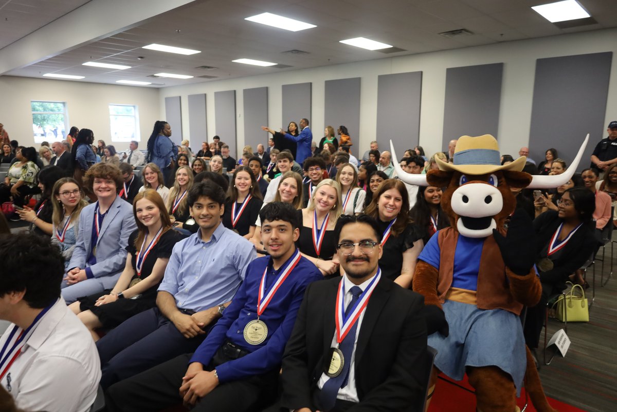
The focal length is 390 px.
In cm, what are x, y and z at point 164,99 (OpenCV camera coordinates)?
(-618, -456, 1697)

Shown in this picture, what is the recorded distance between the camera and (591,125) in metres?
7.23

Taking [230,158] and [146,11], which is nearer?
[146,11]

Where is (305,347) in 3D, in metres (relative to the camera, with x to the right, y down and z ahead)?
(-0.01, 0.61, 1.71)

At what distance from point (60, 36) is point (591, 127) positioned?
1033 cm

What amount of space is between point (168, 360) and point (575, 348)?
2.98 metres

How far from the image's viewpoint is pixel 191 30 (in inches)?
278

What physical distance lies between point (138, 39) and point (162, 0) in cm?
253

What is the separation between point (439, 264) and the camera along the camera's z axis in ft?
6.76

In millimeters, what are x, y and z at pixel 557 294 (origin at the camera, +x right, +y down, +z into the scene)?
(1844, 654, 2930)

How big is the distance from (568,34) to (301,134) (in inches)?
211

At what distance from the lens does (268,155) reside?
9.52 m

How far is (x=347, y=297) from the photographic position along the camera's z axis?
5.57ft

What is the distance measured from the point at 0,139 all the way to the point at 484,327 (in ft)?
39.4

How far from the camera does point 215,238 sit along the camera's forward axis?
243 centimetres

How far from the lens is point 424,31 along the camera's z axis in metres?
7.09

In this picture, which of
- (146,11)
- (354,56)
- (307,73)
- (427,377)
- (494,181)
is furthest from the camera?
(307,73)

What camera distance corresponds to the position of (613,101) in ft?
22.9

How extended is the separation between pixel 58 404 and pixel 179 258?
4.21 feet

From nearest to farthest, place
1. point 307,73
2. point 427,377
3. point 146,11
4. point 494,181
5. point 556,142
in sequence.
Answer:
1. point 427,377
2. point 494,181
3. point 146,11
4. point 556,142
5. point 307,73

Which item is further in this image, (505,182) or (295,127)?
(295,127)

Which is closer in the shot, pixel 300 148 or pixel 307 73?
pixel 300 148

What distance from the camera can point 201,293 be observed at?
2.35 meters
